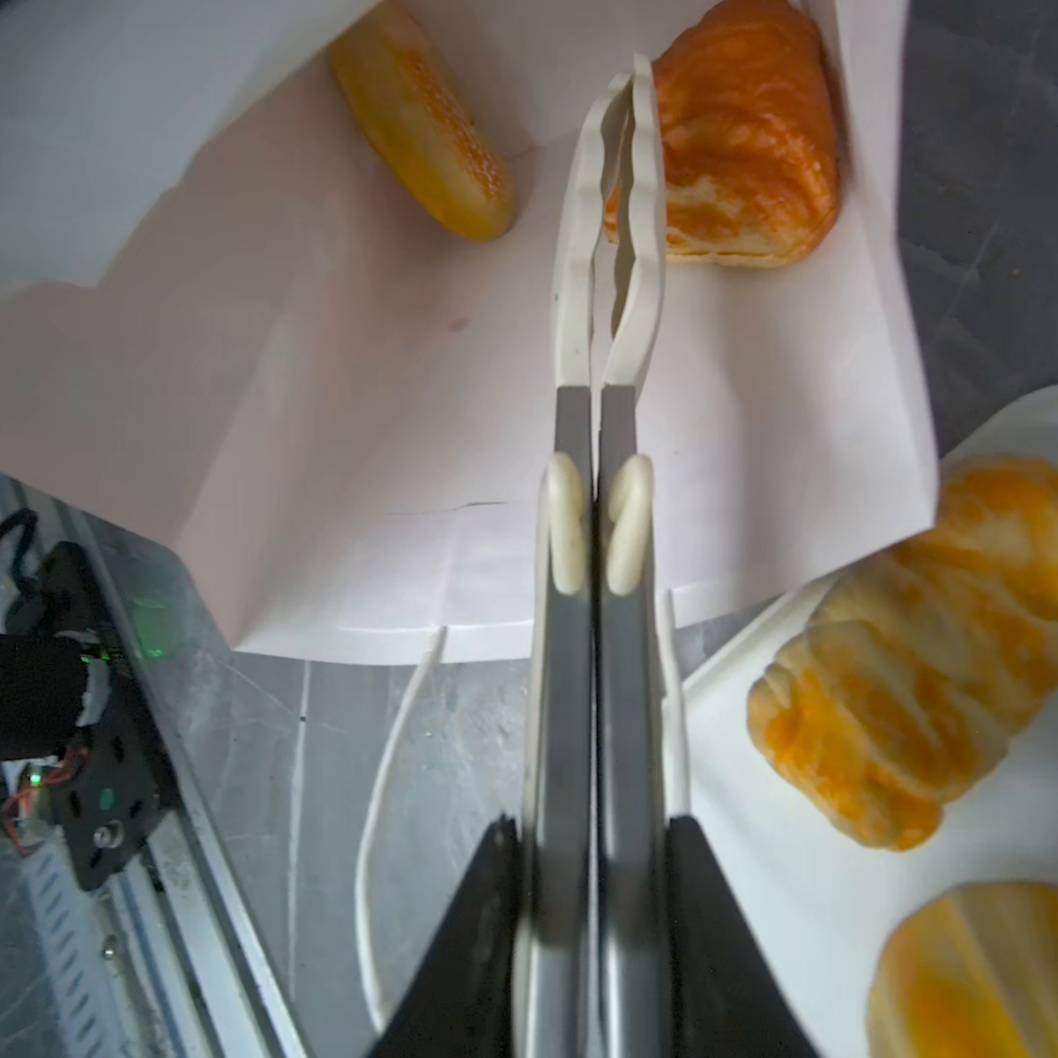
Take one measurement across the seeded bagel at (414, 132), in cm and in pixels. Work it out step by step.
Real size ≈ 4.0 cm
Opposite edges: (377, 154), (465, 104)
Size in the image = √((465 - 377)² + (154 - 104)²) = 101 px
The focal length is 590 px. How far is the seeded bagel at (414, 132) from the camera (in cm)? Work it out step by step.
Distance from the camera = focal length · real size / size in the image = 590 · 4.0 / 101 = 23.4 cm
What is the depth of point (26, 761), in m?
0.345
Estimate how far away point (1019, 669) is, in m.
0.151
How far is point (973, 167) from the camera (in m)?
0.228
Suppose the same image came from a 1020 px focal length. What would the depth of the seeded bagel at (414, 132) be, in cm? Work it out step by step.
Distance from the camera = focal length · real size / size in the image = 1020 · 4.0 / 101 = 40.4 cm
